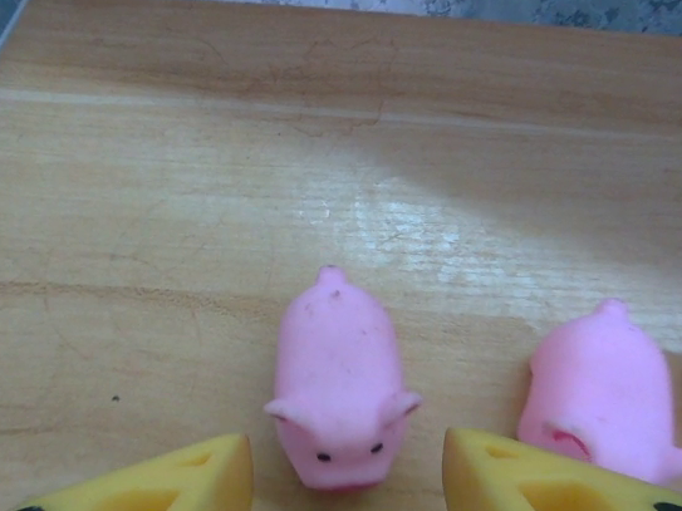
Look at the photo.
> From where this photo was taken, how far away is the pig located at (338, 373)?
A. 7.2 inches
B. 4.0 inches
B
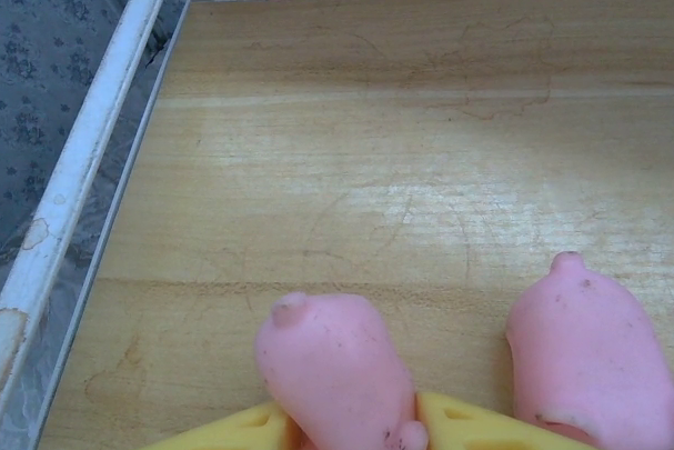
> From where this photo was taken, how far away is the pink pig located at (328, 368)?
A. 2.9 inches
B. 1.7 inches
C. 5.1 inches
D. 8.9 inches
A
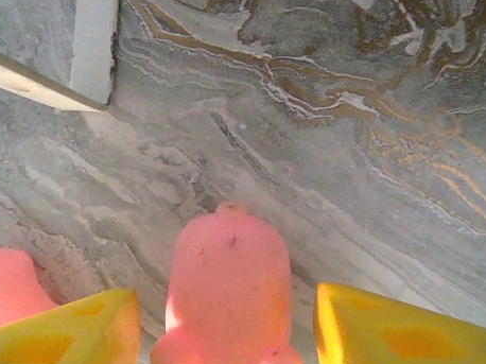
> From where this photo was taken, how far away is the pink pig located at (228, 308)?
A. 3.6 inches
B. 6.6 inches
A
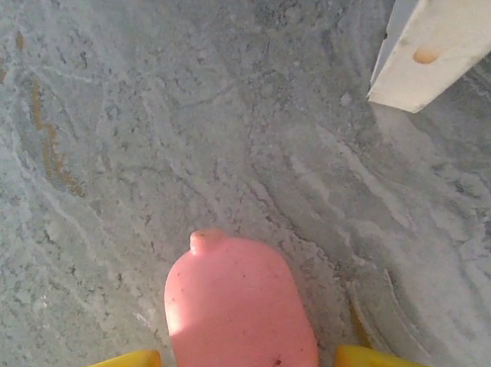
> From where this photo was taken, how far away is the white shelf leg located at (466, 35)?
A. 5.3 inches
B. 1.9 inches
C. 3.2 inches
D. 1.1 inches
B
